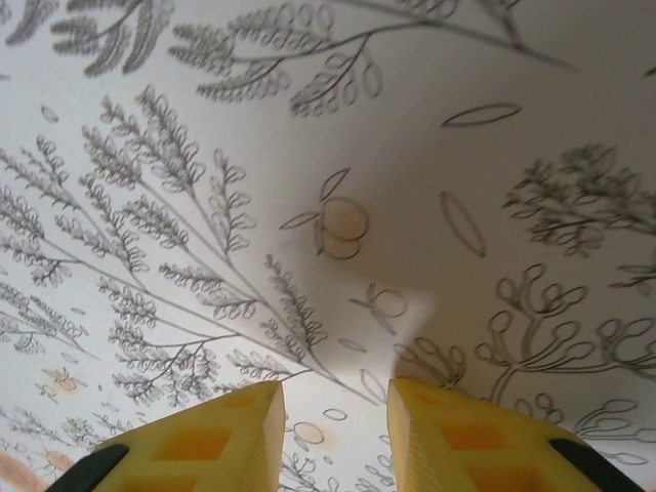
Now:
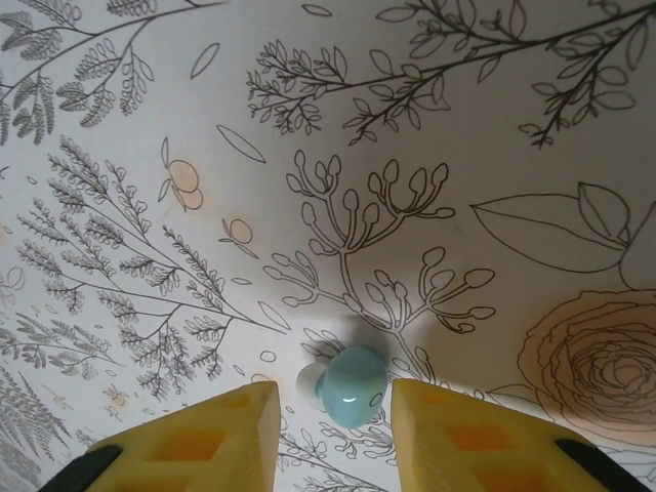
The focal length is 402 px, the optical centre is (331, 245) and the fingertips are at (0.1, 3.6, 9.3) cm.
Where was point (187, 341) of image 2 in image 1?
[223, 369]
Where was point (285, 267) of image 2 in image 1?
[427, 353]
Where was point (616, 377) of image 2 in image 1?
out of view
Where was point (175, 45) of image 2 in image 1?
[447, 76]
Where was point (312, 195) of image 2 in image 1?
[520, 308]
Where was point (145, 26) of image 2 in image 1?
[410, 26]
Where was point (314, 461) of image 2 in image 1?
out of view
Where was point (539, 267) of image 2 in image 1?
out of view
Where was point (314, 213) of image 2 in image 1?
[508, 324]
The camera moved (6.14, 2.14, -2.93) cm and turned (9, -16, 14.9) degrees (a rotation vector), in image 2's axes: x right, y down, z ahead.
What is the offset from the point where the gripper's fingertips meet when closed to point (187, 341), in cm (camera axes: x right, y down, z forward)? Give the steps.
In image 1: (223, 369)
Lens distortion: small
Corrected for the turn = (223, 369) rotated by (-9, 16, -14.9) degrees = (379, 448)
Disparity in x = 379 - 187 = 192 px
Pixels from centre = 379 - 331 = 48 px
Depth = (focal length * move right - pixels from centre * move ahead) / disparity = (402 * 6.14 - 48 * (-2.93)) / 192 = (2468.28 - (-140.64)) / 192 = 2608.92 / 192 = 13.6 cm
Right of the camera = (x - centre x) * depth / focal length = (187 - 331) * 13.6 / 402 = -4.9 cm
Down from the camera = (y - centre y) * depth / focal length = (341 - 245) * 13.6 / 402 = 3.2 cm
From the fingertips = (right, down, depth) - fingertips = (-4.9, 3.2, 13.6) - (0.1, 3.6, 9.3) = (-5.0, -0.4, 4.3) cm
Between the fingers? no
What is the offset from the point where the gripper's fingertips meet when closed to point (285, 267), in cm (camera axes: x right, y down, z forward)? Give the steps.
In image 1: (427, 353)
Lens distortion: small
Corrected for the turn = (427, 353) rotated by (-9, 16, -14.9) degrees = (607, 393)
Disparity in x = 607 - 285 = 322 px
Pixels from centre = 607 - 331 = 276 px
Depth = (focal length * move right - pixels from centre * move ahead) / disparity = (402 * 6.14 - 276 * (-2.93)) / 322 = (2468.28 - (-808.68)) / 322 = 3276.96 / 322 = 10.2 cm
Right of the camera = (x - centre x) * depth / focal length = (285 - 331) * 10.2 / 402 = -1.2 cm
Down from the camera = (y - centre y) * depth / focal length = (267 - 245) * 10.2 / 402 = 0.6 cm
From the fingertips = (right, down, depth) - fingertips = (-1.2, 0.6, 10.2) - (0.1, 3.6, 9.3) = (-1.3, -3.0, 0.9) cm
Between the fingers? no
